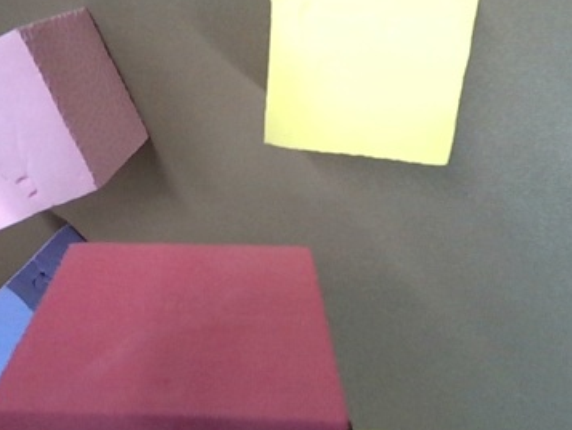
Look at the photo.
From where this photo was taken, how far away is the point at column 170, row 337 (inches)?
It's 4.8 inches away.

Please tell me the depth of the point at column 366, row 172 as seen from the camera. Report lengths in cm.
Approximately 26.3 centimetres.

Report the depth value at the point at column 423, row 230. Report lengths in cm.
Estimated at 27.1 centimetres.

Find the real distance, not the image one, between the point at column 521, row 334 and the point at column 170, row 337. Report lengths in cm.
Straight line: 21.0 centimetres.

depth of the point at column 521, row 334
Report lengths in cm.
28.8 centimetres, roughly.

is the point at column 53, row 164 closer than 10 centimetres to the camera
No.

